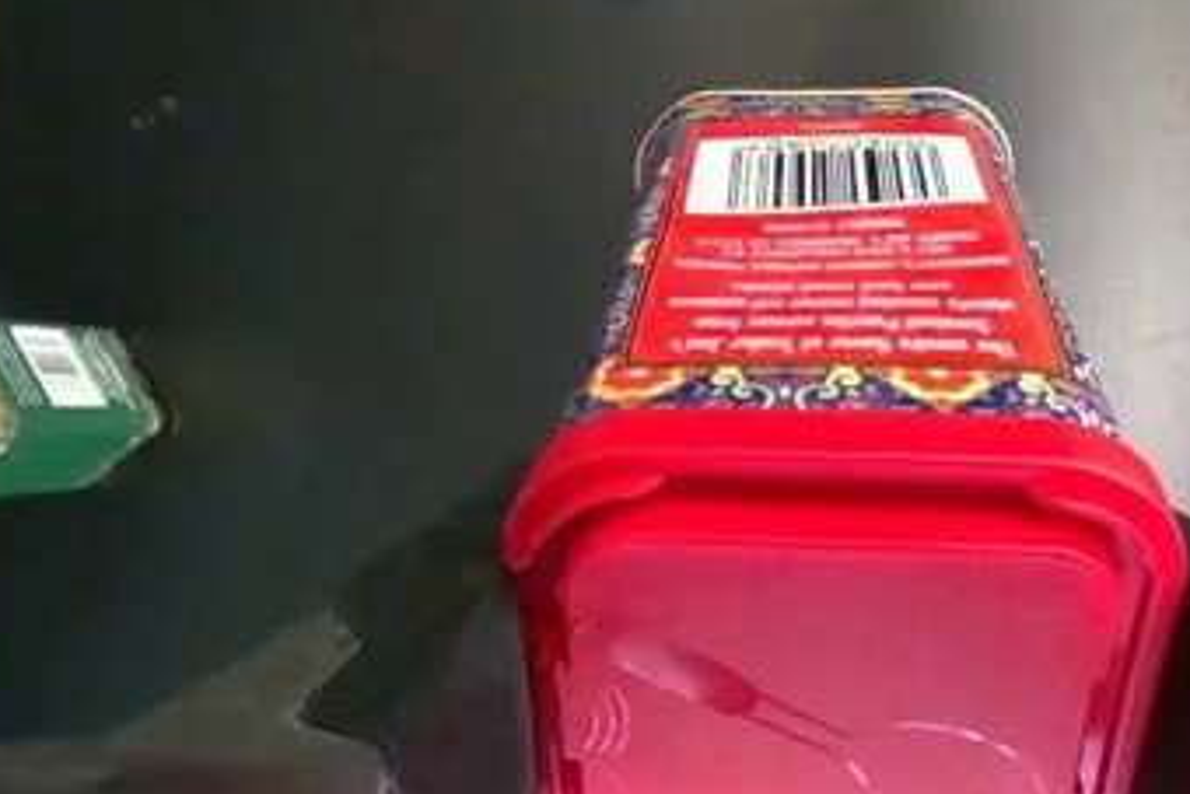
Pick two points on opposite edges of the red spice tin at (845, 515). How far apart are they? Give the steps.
Real size: about 4.4 cm
Edges: (512, 515), (1170, 515)
Apparent size = 1170 - 512 = 658 px
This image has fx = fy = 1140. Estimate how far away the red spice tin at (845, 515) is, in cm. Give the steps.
Distance = focal length * real size / apparent size = 1140 * 4.4 / 658 = 7.6 cm
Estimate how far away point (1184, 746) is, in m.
0.08
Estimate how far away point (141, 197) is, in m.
0.40
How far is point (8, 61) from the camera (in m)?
0.41
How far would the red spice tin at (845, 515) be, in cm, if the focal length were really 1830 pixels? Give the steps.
Distance = focal length * real size / apparent size = 1830 * 4.4 / 658 = 12.2 cm
